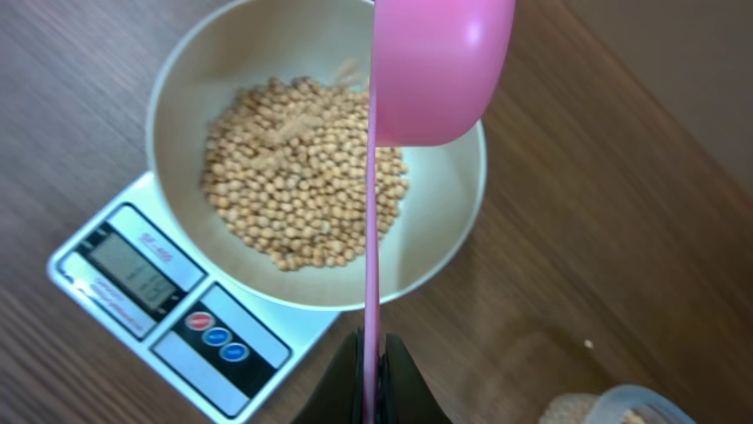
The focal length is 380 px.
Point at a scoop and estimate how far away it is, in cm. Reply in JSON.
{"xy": [440, 40], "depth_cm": 11.0}
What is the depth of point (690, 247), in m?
0.377
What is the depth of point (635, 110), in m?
0.392
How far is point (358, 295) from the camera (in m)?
0.191
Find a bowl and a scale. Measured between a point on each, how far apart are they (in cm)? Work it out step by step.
Bowl: pixel (284, 39), depth ≈ 22.3 cm
Scale: pixel (220, 339), depth ≈ 23.4 cm
Offset in the image plane ≈ 18.5 cm
Depth offset = 23.4 - 22.3 = 1.1 cm
Straight-line distance = √(offset in the image plane² + depth offset²) = √(18.5² + 1.1²) = 18.5 cm
